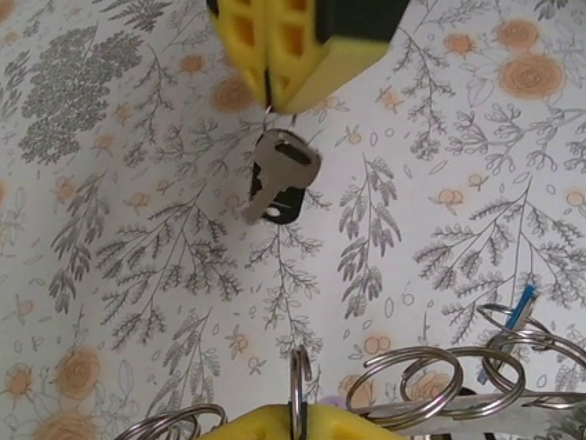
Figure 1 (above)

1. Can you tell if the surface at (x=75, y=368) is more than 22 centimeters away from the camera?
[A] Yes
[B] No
A
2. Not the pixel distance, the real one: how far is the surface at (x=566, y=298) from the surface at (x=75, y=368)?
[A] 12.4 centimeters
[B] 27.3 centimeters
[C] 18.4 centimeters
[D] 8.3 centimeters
B
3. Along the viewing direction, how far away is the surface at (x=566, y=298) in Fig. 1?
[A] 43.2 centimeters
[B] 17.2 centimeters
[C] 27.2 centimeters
C
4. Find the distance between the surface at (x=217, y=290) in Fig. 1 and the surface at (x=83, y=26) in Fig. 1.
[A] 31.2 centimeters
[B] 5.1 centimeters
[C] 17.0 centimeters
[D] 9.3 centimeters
A
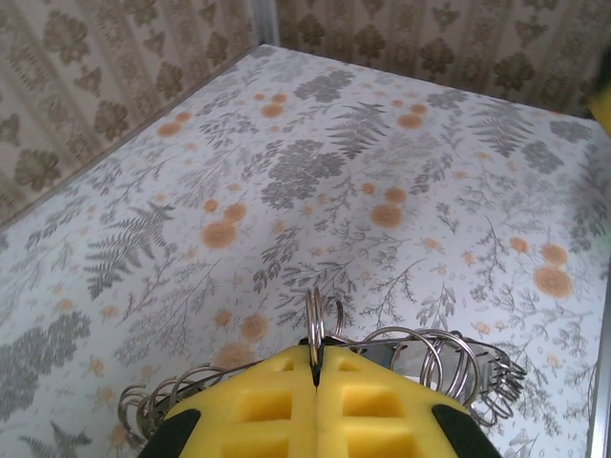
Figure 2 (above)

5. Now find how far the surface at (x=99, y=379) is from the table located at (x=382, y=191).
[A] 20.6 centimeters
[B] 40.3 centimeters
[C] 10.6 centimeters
B
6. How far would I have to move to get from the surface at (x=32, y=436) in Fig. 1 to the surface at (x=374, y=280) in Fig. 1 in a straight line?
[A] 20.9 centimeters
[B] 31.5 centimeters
A
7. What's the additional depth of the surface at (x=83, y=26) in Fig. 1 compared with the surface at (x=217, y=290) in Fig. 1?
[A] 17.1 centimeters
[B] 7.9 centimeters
A
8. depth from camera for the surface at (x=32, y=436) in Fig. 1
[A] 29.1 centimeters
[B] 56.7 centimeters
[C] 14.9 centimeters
A
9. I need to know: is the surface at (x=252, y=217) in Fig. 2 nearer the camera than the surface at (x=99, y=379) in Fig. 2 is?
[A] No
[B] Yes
A
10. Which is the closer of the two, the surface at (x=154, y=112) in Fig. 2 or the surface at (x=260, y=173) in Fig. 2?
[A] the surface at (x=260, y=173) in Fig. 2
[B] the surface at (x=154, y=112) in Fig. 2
A
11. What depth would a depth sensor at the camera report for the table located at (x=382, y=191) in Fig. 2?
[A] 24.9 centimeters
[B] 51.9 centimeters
B
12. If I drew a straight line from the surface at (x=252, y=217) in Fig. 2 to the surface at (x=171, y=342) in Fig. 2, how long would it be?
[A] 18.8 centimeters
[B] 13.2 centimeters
A
